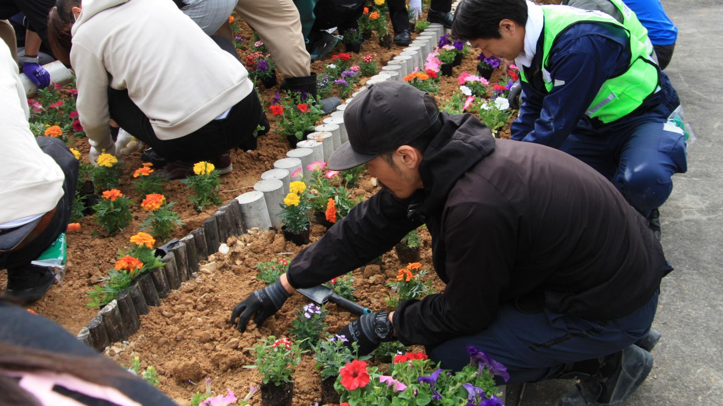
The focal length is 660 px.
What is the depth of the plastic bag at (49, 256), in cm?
277.5
